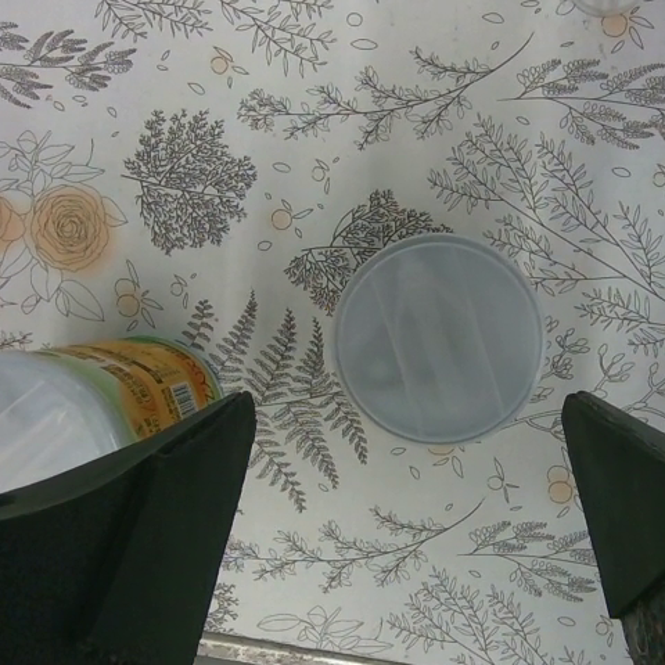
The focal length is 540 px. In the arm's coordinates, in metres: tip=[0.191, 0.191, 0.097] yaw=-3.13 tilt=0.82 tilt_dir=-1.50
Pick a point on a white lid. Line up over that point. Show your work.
White lid: pixel (439, 319)
Going straight down, the gripper lands at: (415, 394)
Offset right in the picture ≈ 0.007 m
Offset up in the picture ≈ 0.023 m
Picture right, in the arm's axes = (cos(yaw), sin(yaw)) = (cos(-3.13), sin(-3.13)) = (-1.000, -0.012)
Picture up, in the arm's axes = (-sin(yaw), cos(yaw)) = (0.012, -1.000)
Move = offset right · picture right + offset up · picture up = 0.007 · (-1.000, -0.012) + 0.023 · (0.012, -1.000) = (-0.007, -0.023) m
Target = tip + move = (0.191, 0.191) + (-0.007, -0.023) = (0.184, 0.168) m
Length of the move = √((-0.007)² + (-0.023)²) = 0.024 m
Already lined up (within 0.02 m)? 0.024 ≥ 0.02, so no
